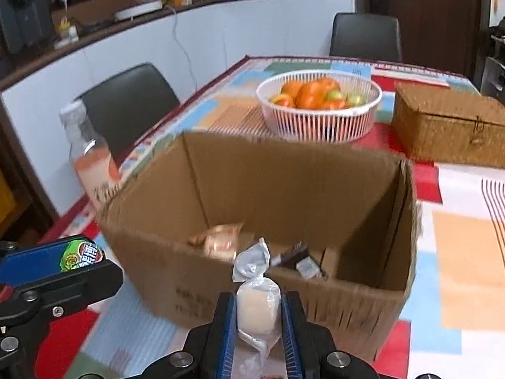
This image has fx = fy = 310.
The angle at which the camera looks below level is 37 degrees.
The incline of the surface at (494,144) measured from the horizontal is 87 degrees.
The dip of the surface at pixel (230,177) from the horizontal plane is 90 degrees.
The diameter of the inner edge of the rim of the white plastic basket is 256 millimetres.
